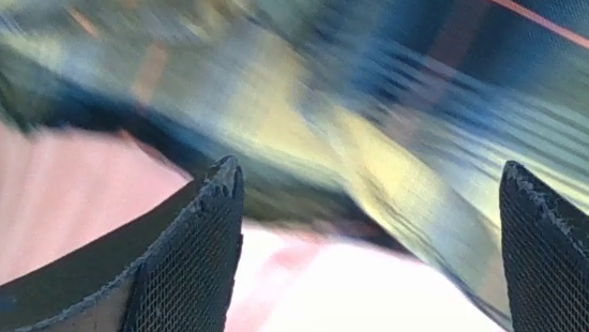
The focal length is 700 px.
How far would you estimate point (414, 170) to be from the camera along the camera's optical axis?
0.228 metres

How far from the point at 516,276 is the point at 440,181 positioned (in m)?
0.105

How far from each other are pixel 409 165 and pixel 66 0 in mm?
115

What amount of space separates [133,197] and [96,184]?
0.52 inches

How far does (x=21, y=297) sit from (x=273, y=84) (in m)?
0.149

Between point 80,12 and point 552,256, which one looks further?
point 80,12

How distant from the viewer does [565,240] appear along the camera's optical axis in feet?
0.321

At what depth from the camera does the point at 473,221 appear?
236 mm

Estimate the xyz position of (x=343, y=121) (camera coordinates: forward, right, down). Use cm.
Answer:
(22.1, 1.6, -1.4)

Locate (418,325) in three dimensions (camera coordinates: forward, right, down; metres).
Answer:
(0.283, 0.050, 0.063)

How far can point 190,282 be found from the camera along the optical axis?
0.360 ft

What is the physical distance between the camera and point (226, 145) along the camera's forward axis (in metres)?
0.236

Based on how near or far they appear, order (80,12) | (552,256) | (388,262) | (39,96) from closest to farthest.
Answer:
(552,256) < (80,12) < (39,96) < (388,262)

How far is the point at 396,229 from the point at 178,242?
0.492ft

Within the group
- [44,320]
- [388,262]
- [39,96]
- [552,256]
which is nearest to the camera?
[44,320]

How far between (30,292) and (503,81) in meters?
0.164

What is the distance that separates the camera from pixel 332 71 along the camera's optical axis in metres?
0.213

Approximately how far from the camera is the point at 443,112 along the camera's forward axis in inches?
8.59

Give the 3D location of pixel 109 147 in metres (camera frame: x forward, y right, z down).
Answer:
(0.247, -0.062, -0.007)

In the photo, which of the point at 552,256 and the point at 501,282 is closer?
the point at 552,256

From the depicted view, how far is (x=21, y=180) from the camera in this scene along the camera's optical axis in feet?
0.851

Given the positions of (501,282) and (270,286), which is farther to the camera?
(270,286)

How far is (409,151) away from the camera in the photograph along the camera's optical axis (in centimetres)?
22.5
